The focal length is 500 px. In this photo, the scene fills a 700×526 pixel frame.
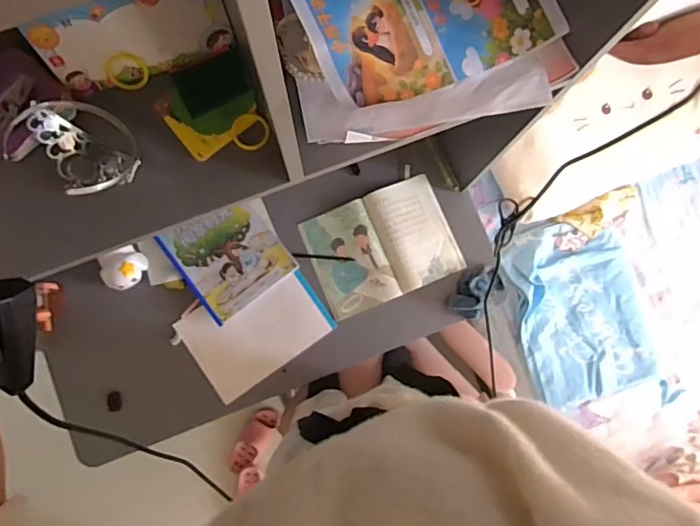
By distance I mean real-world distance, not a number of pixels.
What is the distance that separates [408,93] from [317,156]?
126 mm

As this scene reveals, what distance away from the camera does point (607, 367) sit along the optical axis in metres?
1.363

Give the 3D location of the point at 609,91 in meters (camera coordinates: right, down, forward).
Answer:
(0.690, -0.456, 1.327)

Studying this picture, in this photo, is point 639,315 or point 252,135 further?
point 639,315

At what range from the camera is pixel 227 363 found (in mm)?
1076

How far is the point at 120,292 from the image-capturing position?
1.067 meters

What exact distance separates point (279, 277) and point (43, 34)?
2.172 feet

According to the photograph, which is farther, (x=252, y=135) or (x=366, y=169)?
(x=366, y=169)

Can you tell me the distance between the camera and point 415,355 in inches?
54.71

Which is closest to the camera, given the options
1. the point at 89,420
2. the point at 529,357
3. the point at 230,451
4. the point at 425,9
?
the point at 425,9

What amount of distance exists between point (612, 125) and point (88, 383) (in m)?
1.431

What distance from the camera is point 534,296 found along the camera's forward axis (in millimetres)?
1342

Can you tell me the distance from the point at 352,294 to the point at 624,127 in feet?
2.907

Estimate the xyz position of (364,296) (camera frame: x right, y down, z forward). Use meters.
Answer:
(0.031, 0.074, 1.097)

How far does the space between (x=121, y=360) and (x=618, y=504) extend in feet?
3.362

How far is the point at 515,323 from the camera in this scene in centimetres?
135.5

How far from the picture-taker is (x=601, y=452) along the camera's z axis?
324mm

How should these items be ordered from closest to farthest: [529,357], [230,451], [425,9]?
[425,9] < [529,357] < [230,451]

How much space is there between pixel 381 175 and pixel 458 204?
7.37 inches

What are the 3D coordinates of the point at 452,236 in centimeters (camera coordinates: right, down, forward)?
(23.1, -6.0, 113.1)

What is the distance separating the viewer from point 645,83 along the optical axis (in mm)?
1334

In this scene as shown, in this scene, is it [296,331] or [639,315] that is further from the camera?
[639,315]

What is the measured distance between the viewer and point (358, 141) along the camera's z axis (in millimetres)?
570
